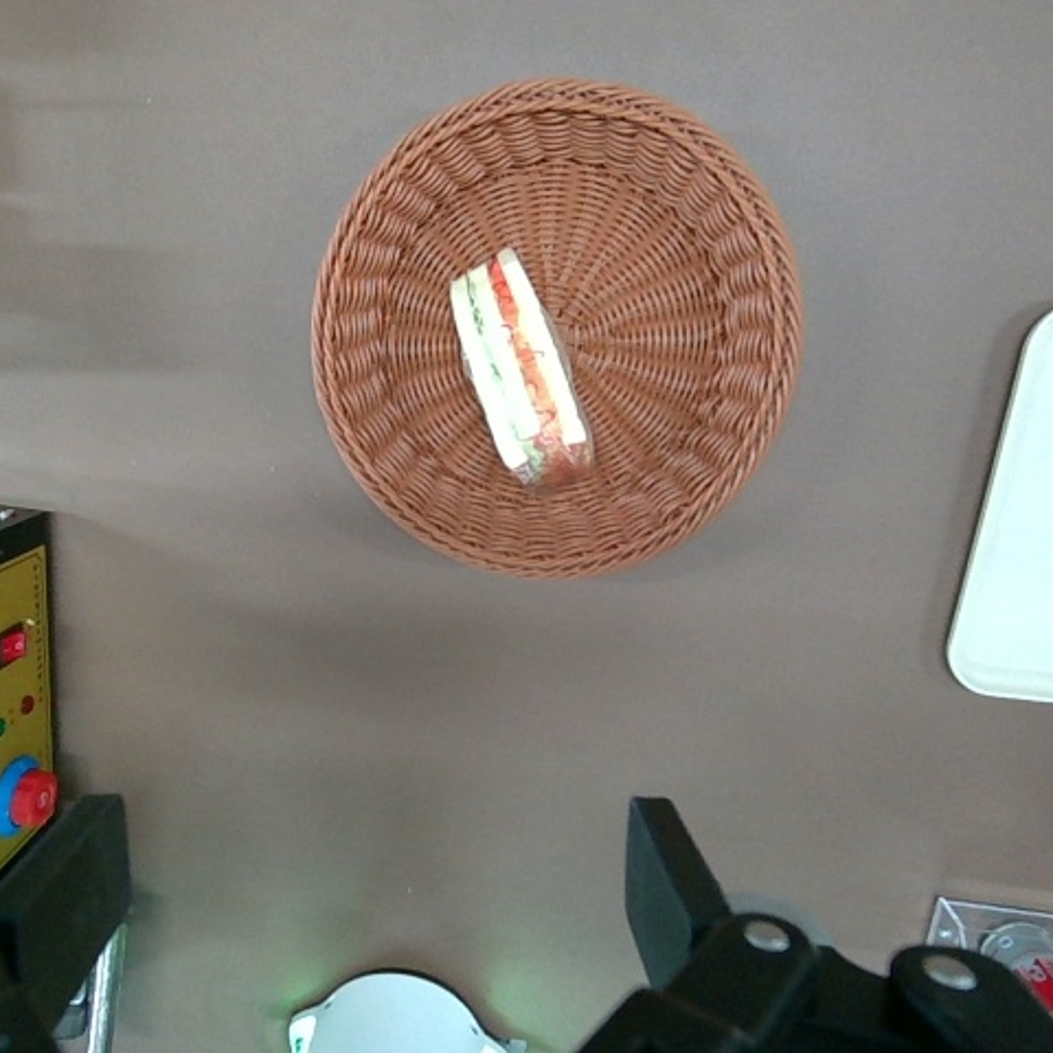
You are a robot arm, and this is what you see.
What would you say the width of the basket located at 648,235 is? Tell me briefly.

Approximately 11.3 in.

